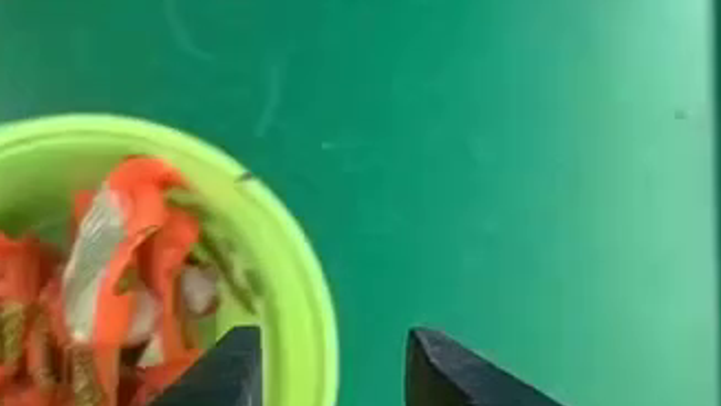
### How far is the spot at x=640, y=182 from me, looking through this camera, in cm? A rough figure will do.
Seen from the camera, the spot at x=640, y=182 lies at a depth of 41 cm.

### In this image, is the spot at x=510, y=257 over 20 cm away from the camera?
yes

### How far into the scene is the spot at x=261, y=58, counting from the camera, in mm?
The camera sees the spot at x=261, y=58 at a depth of 343 mm.

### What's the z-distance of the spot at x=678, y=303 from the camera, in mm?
Relative to the camera, the spot at x=678, y=303 sits at a depth of 414 mm.

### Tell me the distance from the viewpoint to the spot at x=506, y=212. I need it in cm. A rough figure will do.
The spot at x=506, y=212 sits 38 cm from the camera.

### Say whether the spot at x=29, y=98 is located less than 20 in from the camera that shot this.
yes

